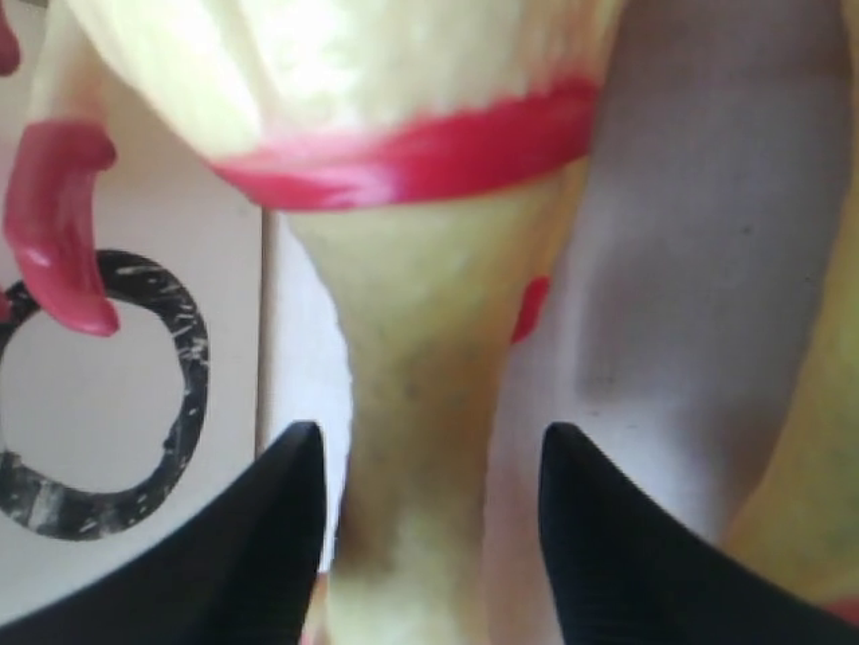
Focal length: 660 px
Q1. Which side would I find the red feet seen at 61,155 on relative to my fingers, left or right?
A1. left

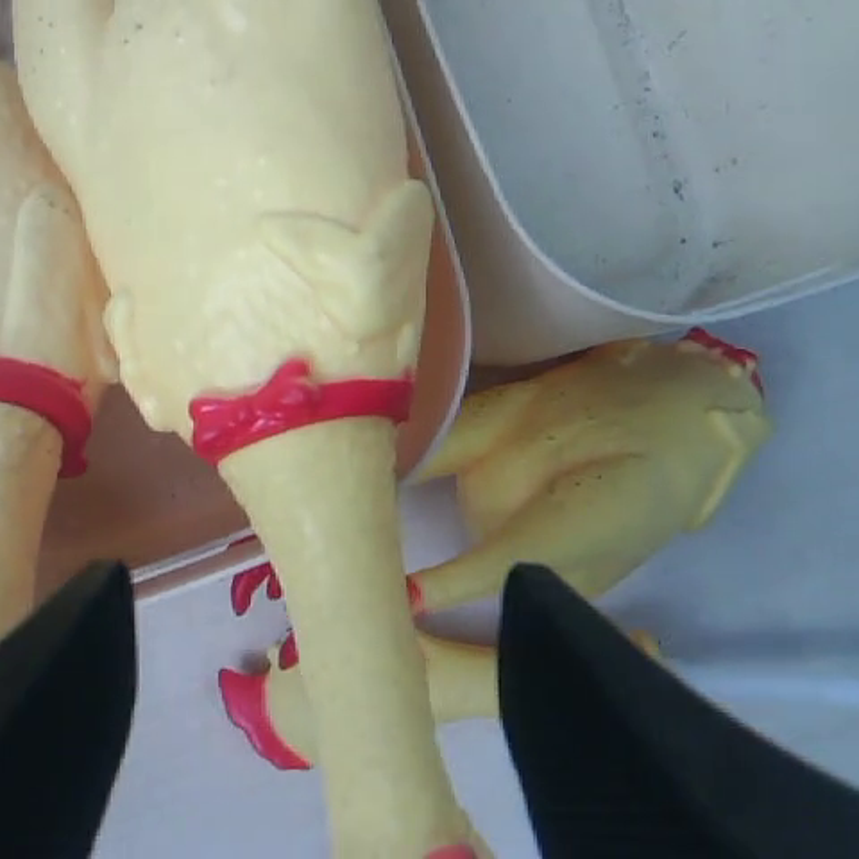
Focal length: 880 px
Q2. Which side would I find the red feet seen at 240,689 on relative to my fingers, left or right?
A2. left

